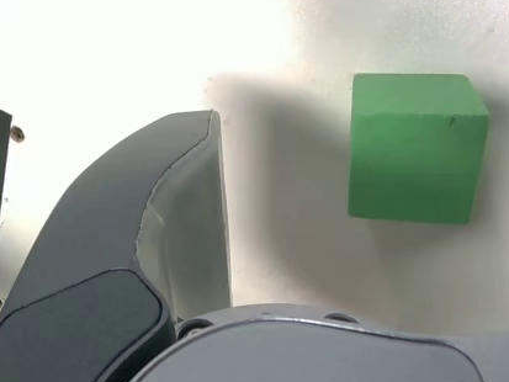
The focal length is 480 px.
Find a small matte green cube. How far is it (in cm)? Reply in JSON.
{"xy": [418, 123], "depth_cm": 14.9}
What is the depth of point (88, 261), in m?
0.078
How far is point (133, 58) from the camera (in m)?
0.206
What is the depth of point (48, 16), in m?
0.207
